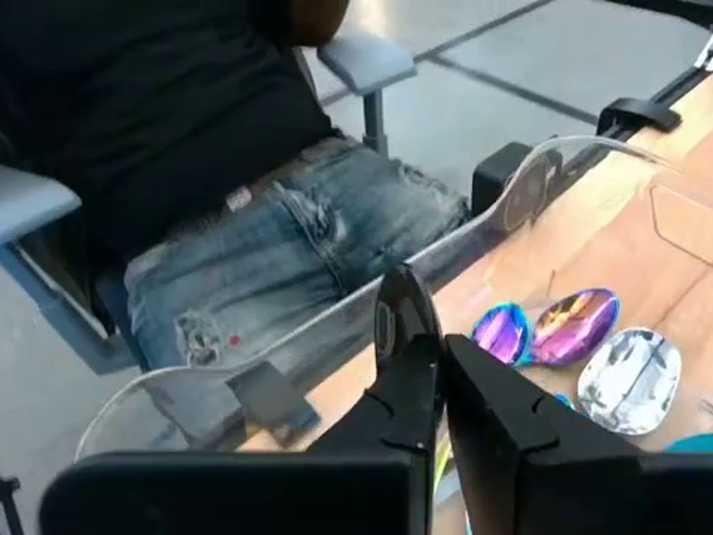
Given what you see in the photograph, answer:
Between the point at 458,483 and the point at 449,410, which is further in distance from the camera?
the point at 458,483

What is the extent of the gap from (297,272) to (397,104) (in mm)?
1784

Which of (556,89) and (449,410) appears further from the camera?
(556,89)

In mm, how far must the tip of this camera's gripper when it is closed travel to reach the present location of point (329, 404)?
172

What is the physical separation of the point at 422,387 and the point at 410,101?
226.7 cm

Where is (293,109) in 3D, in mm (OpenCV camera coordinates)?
(-84, -214, 658)

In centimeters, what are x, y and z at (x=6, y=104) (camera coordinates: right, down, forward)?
(-40.4, -18.9, 58.2)

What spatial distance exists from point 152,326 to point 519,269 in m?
0.472

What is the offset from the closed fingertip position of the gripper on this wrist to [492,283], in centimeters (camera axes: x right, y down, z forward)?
(7.1, -0.9, 20.0)

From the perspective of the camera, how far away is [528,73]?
224.4 centimetres

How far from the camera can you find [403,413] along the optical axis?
67 mm

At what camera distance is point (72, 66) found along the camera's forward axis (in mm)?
555

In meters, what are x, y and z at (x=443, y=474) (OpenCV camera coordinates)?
(0.042, 0.100, 0.229)

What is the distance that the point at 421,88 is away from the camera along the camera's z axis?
2.265 m

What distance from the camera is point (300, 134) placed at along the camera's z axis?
2.183ft

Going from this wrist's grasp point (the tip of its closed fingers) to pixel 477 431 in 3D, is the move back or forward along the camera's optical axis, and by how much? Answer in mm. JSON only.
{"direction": "back", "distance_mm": 33}

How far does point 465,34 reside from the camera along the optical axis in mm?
2619

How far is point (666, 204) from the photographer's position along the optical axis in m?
0.335

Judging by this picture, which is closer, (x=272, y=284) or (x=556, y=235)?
(x=556, y=235)

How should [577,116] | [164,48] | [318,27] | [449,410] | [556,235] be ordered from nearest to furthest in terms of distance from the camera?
[449,410]
[556,235]
[164,48]
[318,27]
[577,116]

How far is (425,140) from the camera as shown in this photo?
196.3 cm

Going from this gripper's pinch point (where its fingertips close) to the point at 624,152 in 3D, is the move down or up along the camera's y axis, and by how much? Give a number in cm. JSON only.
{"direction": "up", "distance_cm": 11.5}

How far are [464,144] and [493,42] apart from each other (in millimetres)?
968

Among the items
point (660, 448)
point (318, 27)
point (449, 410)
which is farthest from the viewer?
point (318, 27)

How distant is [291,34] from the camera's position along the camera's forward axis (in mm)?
713

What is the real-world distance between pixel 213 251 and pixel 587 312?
465mm

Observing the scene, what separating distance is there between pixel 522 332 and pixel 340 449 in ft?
0.740
